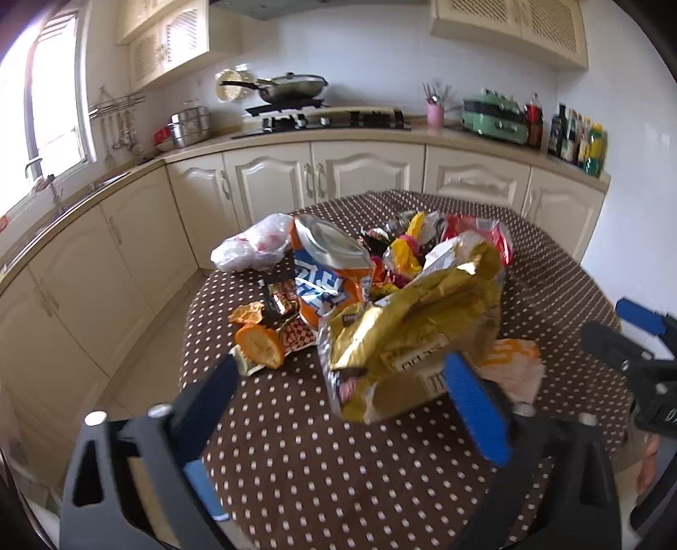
**Question:** If I drew a straight line from the spot at pixel (231, 162) to the brown dotted cloth near (338, 466), how long would it be?
**Answer:** around 1.121 metres

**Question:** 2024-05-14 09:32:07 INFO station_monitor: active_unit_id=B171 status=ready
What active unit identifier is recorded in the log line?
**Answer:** B171

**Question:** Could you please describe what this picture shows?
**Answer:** The picture shows dark gripper arms with blue tips in front of a round table covered with a polka-dot cloth, on which crumpled packaging, a can and other refuse are piled, with kitchen cabinets and a stove in the background.

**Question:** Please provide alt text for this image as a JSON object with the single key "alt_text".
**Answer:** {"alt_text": "Robot grippers in front of a table strewn with empty wrappers, a can and peel, with cream cabinets and a stove behind it."}

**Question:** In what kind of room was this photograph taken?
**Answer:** A kitchen

